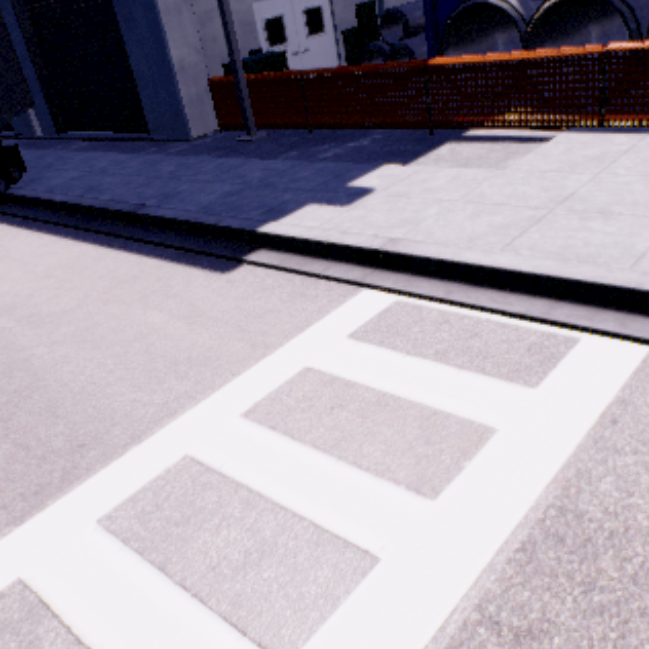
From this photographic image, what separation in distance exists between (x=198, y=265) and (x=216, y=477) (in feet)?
14.4

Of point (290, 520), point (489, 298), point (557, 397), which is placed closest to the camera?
point (290, 520)

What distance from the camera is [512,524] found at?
394 centimetres

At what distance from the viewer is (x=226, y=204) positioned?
9.92 meters

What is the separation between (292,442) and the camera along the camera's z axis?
195 inches

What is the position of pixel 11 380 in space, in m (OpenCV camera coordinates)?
(-3.23, 0.58, 6.59)

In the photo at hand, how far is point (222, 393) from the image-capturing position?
226 inches

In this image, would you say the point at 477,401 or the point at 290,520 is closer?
the point at 290,520

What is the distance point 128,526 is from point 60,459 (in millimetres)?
1195

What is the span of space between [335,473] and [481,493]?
99cm

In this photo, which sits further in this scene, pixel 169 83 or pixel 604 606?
pixel 169 83

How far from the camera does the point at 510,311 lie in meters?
6.06

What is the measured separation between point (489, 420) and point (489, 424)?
48 mm

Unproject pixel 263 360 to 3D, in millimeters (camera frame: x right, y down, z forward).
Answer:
(-579, 340, 6124)

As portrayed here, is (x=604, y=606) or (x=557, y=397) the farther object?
(x=557, y=397)

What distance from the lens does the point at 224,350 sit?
643 centimetres

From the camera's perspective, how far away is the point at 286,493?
14.7 feet

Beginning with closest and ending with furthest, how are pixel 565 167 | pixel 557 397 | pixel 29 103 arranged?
pixel 557 397 → pixel 565 167 → pixel 29 103

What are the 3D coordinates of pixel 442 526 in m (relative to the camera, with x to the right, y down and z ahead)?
(0.71, 1.23, 4.00)

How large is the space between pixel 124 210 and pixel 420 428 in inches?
293

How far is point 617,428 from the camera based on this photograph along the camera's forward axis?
14.9ft

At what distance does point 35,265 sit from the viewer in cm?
975

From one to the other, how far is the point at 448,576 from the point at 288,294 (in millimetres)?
4179
